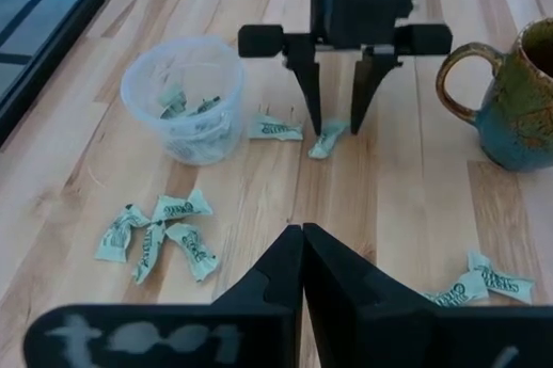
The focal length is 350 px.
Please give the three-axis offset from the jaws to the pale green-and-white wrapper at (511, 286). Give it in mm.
176 mm right / 115 mm down / 127 mm forward
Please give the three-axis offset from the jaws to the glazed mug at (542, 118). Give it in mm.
195 mm right / 10 mm up / 166 mm forward
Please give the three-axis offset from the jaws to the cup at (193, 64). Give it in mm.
90 mm left / 46 mm up / 260 mm forward
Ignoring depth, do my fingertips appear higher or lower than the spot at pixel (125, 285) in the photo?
higher
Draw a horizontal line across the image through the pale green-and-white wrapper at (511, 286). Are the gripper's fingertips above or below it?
above
